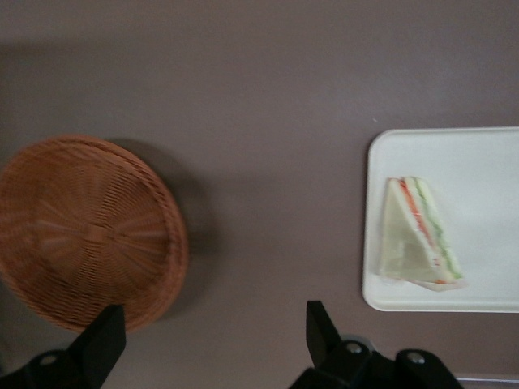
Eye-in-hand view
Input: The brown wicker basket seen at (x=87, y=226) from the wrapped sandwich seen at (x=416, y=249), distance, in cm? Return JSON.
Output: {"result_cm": 48.6}
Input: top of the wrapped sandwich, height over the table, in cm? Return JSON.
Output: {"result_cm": 2.2}
